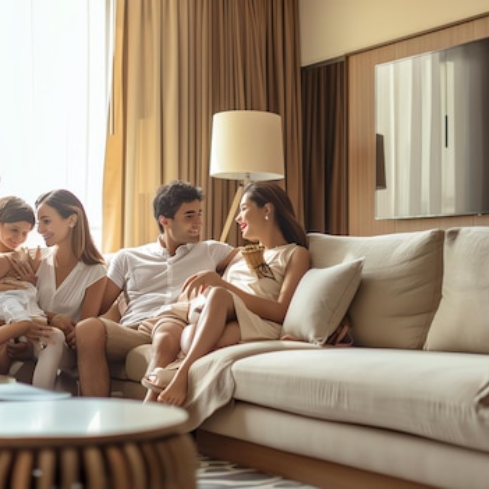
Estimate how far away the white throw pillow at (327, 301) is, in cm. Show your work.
Endpoints: (353, 259), (314, 345)
Physical span: about 34.2 cm
Apparent span = sqrt((353 - 314)^2 + (345 - 259)^2) = 94 px
Focal length: about 900 px
Depth = focal length * physical span / apparent span = 900 * 34.2 / 94 = 327.4 cm
